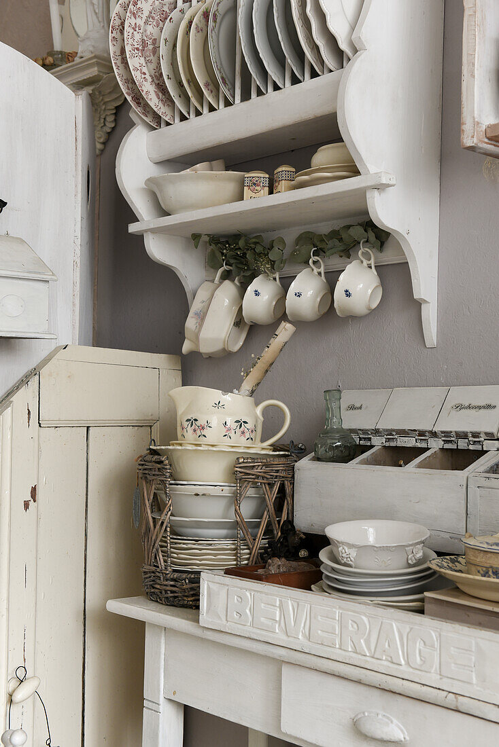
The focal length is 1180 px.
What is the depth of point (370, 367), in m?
2.294
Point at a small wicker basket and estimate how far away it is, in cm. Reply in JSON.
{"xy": [159, 522], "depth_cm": 212.6}
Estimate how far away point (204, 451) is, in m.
2.120
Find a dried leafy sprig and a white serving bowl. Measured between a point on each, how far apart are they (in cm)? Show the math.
Dried leafy sprig: at (337, 241), depth ~ 228.7 cm
White serving bowl: at (208, 461), depth ~ 213.1 cm
Offset in the image plane ~ 48.4 cm
Depth offset = 228.7 - 213.1 = 15.6 cm
Total distance = sqrt(offset in the image plane**2 + depth offset**2) = sqrt(48.4**2 + 15.6**2) = 50.9 cm
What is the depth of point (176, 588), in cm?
209.7
